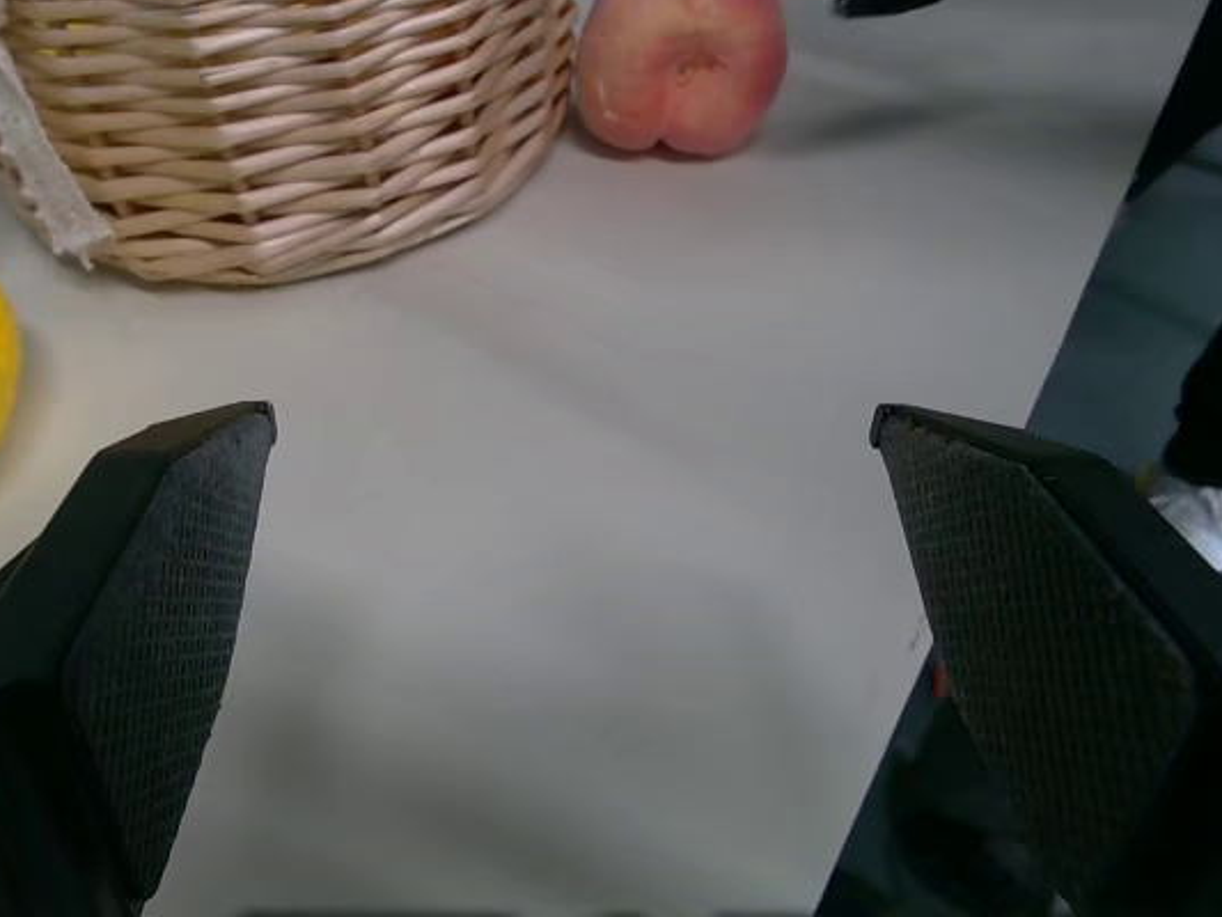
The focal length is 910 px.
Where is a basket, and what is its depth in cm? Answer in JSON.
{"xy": [292, 28], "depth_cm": 20.8}
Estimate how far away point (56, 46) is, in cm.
20.4
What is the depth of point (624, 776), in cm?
14.9
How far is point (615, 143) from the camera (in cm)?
29.4
